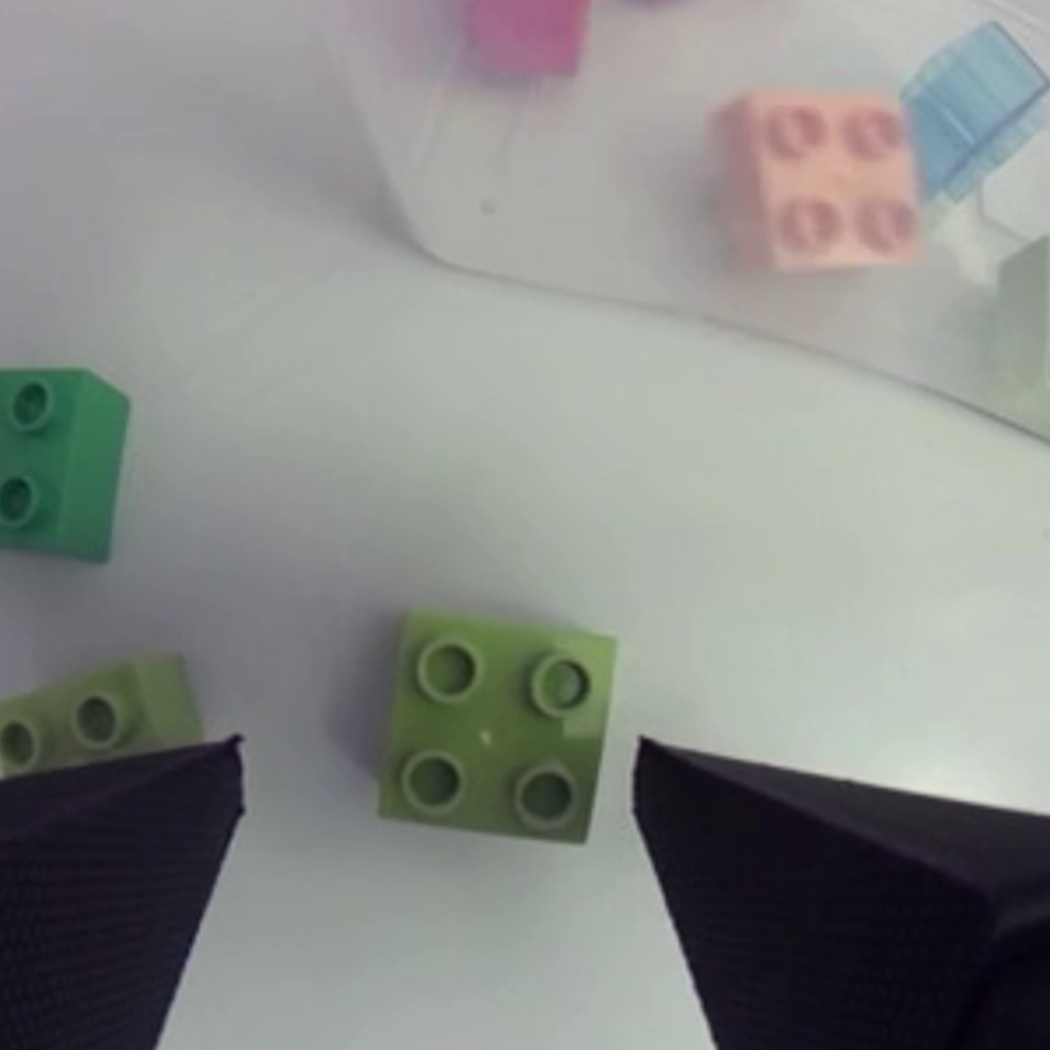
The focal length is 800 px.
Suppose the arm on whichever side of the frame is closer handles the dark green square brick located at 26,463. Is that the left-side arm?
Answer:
Yes.
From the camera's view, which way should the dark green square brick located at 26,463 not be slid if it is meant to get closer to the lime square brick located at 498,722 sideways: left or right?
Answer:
Left.
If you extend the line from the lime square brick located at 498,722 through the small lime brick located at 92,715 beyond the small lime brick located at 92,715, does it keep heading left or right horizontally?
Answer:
Left.
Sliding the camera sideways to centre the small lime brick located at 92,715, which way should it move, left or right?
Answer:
Left.
